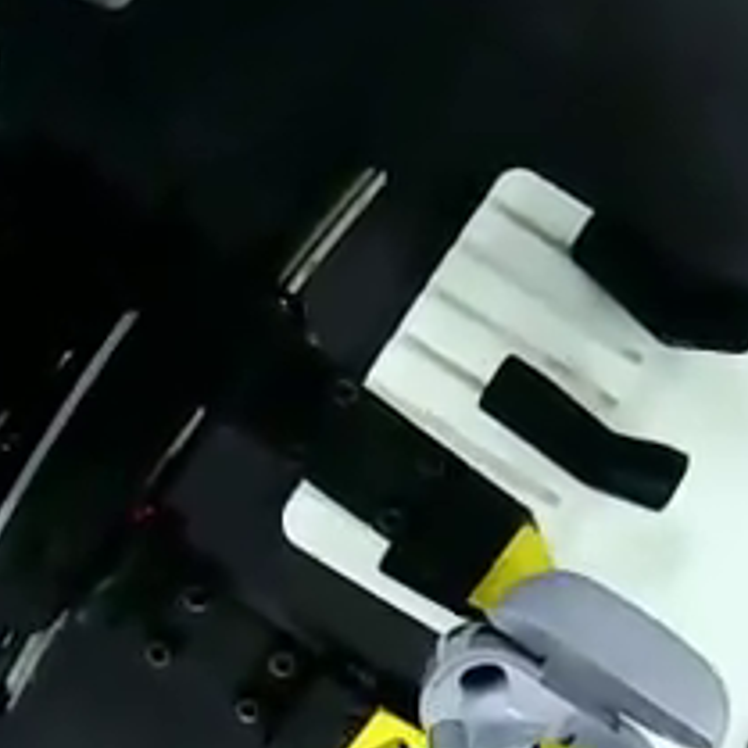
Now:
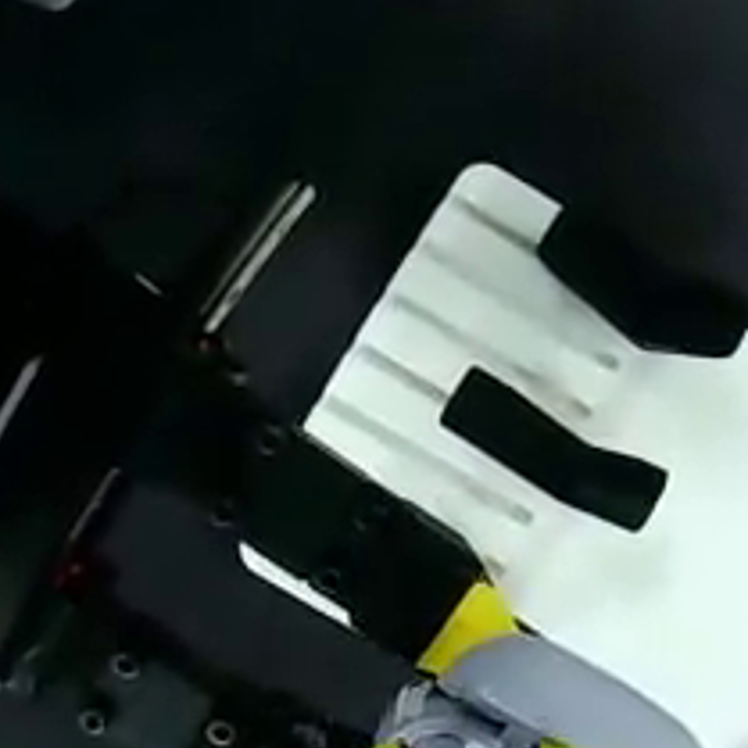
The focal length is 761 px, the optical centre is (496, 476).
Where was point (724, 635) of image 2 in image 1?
[738, 618]
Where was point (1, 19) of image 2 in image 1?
[60, 15]
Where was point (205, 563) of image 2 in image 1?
[247, 535]
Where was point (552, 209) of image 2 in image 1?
[584, 213]
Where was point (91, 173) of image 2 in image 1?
[146, 164]
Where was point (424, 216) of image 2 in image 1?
[464, 216]
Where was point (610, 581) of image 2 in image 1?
[634, 559]
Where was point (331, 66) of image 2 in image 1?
[377, 73]
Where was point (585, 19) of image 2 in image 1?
[615, 37]
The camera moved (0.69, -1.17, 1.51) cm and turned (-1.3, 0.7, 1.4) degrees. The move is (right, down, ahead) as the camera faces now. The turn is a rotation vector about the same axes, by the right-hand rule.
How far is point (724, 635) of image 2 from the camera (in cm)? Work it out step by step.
In image 1: (738, 618)
Lens distortion: too large to triangulate
Depth ≈ 25.6 cm
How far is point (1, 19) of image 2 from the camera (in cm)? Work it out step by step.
In image 1: (60, 15)
Lens distortion: too large to triangulate
Depth ≈ 22.3 cm
